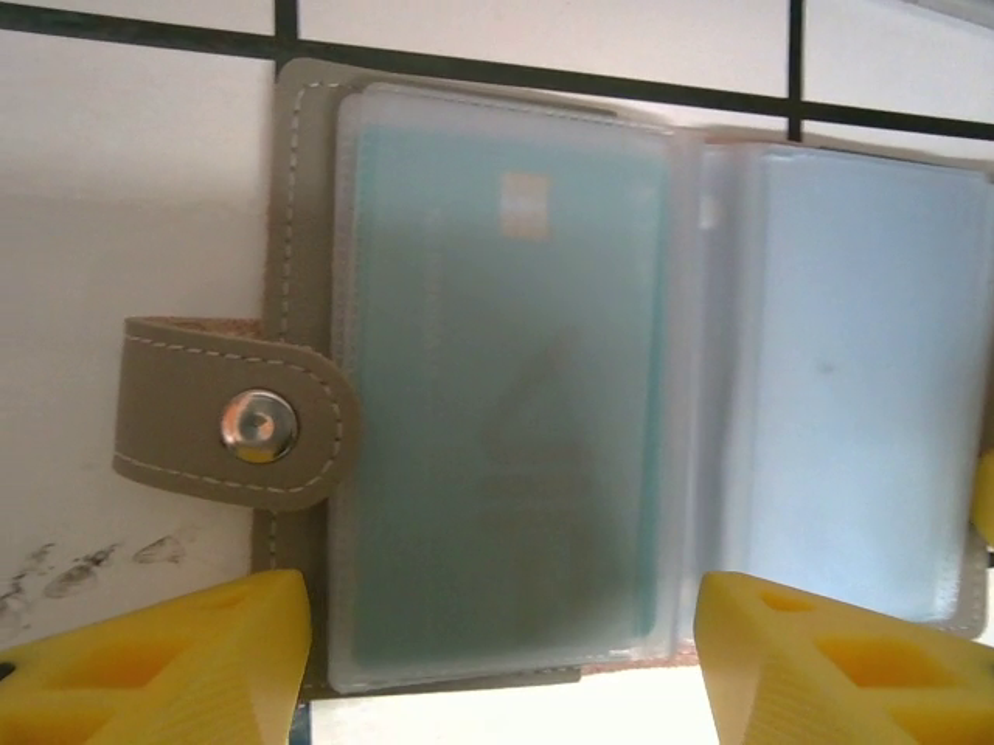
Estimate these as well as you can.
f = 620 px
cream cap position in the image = Not in frame.
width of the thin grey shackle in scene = No thin grey shackle in view.
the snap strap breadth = 0.035 metres.
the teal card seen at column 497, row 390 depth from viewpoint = 0.103 metres.
